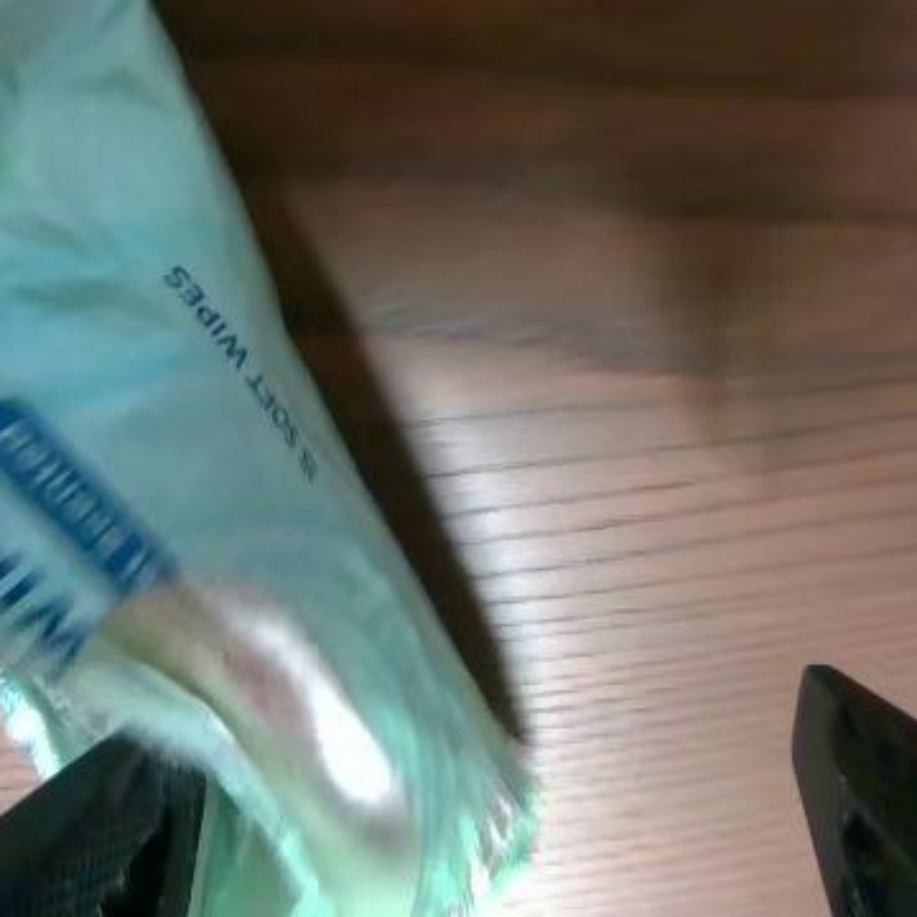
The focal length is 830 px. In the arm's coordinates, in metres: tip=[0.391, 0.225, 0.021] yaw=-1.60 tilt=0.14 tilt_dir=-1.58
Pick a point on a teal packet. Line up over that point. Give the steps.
Teal packet: pixel (8, 462)
Where the gripper would land: (446, 608)
Error right in the image ~ -0.036 m
Error up in the image ~ 0.044 m
Image right, in the arm's axes = (cos(yaw), sin(yaw)) = (cos(-1.60), sin(-1.60)) = (-0.029, -1.000)
Image up, in the arm's axes = (-sin(yaw), cos(yaw)) = (1.000, -0.029)
Move = error right * image right + error up * image up = -0.036 * (-0.029, -1.000) + 0.044 * (1.000, -0.029) = (0.045, 0.035) m
Target = tip + move = (0.391, 0.225) + (0.045, 0.035) = (0.436, 0.260) m
Distance to move = sqrt(0.045**2 + 0.035**2) = 0.057 m
Lined up before moving (within 0.02 m)? 0.057 >= 0.02, so no
